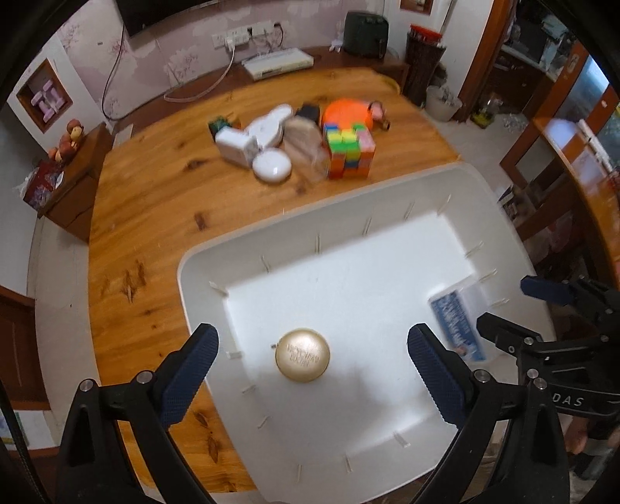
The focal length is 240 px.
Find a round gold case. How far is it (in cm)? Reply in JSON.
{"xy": [302, 356], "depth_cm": 20.7}
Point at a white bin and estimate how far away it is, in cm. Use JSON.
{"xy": [200, 271], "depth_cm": 18.7}
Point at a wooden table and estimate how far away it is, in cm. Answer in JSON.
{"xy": [147, 217], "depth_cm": 27.9}
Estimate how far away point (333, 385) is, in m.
0.210
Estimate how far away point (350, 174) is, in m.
0.285
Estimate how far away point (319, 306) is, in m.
0.237
